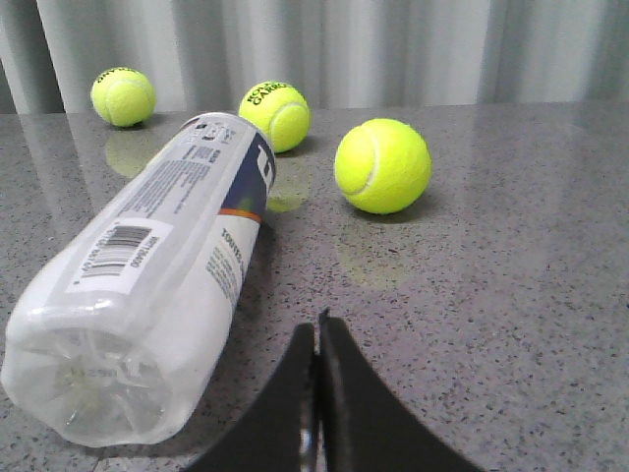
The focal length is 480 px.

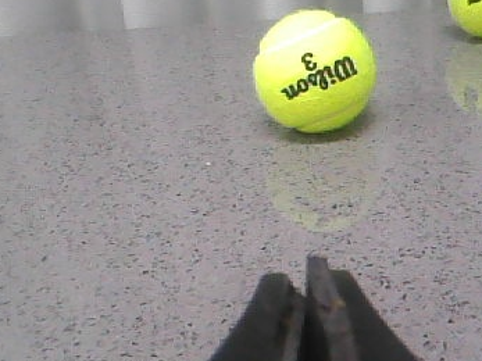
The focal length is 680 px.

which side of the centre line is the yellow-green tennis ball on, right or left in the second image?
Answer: right
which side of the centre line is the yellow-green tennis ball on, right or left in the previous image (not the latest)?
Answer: left
